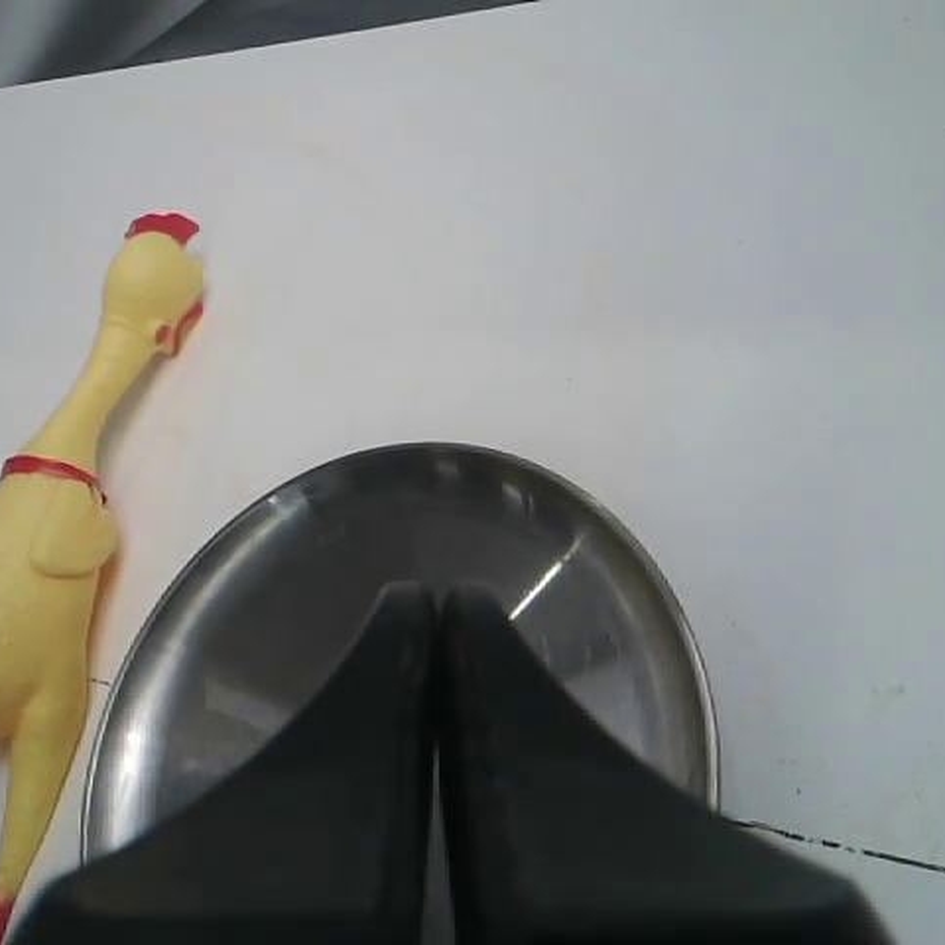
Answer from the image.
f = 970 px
Input: What's the forward offset of the plate at pixel 386,520 from the fingertips along the tool axis? No need to be exact.
Output: 12 in
Input: Left or right of the claw is the plate at pixel 386,520?
Output: left
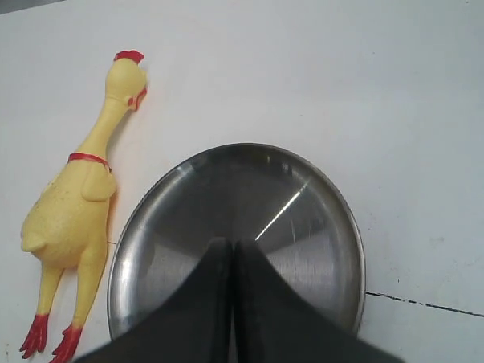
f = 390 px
Input: What's the forward offset of the plate at pixel 291,201 from the fingertips along the tool axis? No need to be exact.
Output: 10 in
Input: Left or right of the claw is the chicken at pixel 75,209?
Output: left
